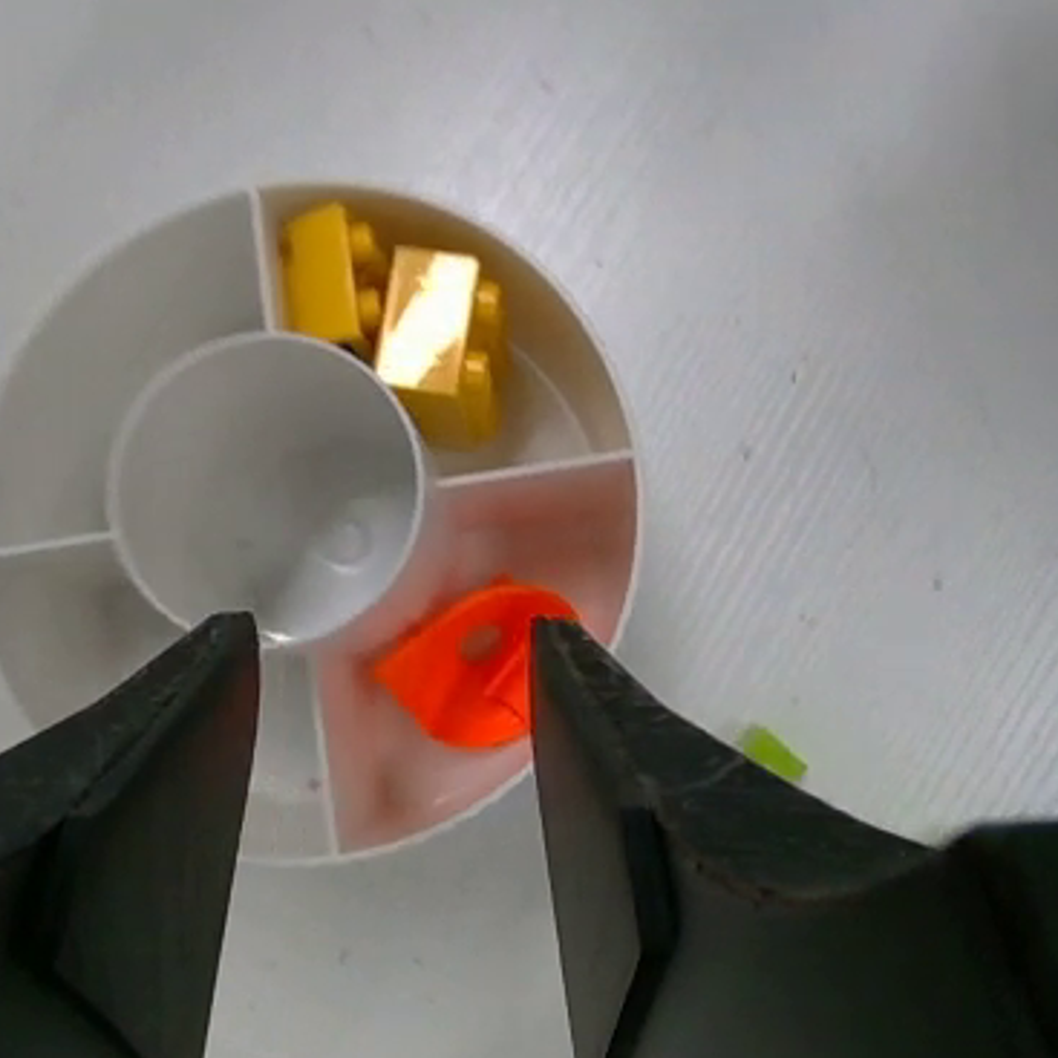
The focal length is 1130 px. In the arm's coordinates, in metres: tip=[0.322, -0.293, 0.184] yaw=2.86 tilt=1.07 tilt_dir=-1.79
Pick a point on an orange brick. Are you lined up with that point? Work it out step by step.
Orange brick: at (474, 667)
Going straight down, the gripper lands at: (463, 671)
Gap right in the image ≈ 0.002 m
Gap up in the image ≈ 0.001 m
Image right, in the arm's axes = (cos(yaw), sin(yaw)) = (cos(2.86), sin(2.86)) = (-0.961, 0.278)
Image up, in the arm's axes = (-sin(yaw), cos(yaw)) = (-0.278, -0.961)
Move = gap right × image right + gap up × image up = 0.002 × (-0.961, 0.278) + 0.001 × (-0.278, -0.961) = (-0.002, 0.000) m
Target = tip + move = (0.322, -0.293) + (-0.002, 0.000) = (0.320, -0.293) m
Distance to move = √((-0.002)² + 0.000²) = 0.002 m
Lined up (within 0.02 m)? 0.002 < 0.02, so yes
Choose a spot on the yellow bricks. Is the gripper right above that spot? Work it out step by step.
Yellow bricks: at (407, 327)
Going straight down, the gripper lands at: (463, 671)
Gap right in the image ≈ -0.008 m
Gap up in the image ≈ 0.071 m
Image right, in the arm's axes = (cos(yaw), sin(yaw)) = (cos(2.86), sin(2.86)) = (-0.961, 0.278)
Image up, in the arm's axes = (-sin(yaw), cos(yaw)) = (-0.278, -0.961)
Move = gap right × image right + gap up × image up = -0.008 × (-0.961, 0.278) + 0.071 × (-0.278, -0.961) = (-0.012, -0.070) m
Target = tip + move = (0.322, -0.293) + (-0.012, -0.070) = (0.310, -0.363) m
Distance to move = √((-0.012)² + (-0.070)²) = 0.071 m
Lined up (within 0.02 m)? 0.071 ≥ 0.02, so no
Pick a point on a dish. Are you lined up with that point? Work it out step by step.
Dish: at (18, 428)
Going straight down, the gripper lands at: (463, 671)
Gap right in the image ≈ -0.098 m
Gap up in the image ≈ 0.053 m
Image right, in the arm's axes = (cos(yaw), sin(yaw)) = (cos(2.86), sin(2.86)) = (-0.961, 0.278)
Image up, in the arm's axes = (-sin(yaw), cos(yaw)) = (-0.278, -0.961)
Move = gap right × image right + gap up × image up = -0.098 × (-0.961, 0.278) + 0.053 × (-0.278, -0.961) = (0.079, -0.078) m
Target = tip + move = (0.322, -0.293) + (0.079, -0.078) = (0.401, -0.371) m
Distance to move = √(0.079² + (-0.078)²) = 0.111 m
Lined up (within 0.02 m)? 0.111 ≥ 0.02, so no
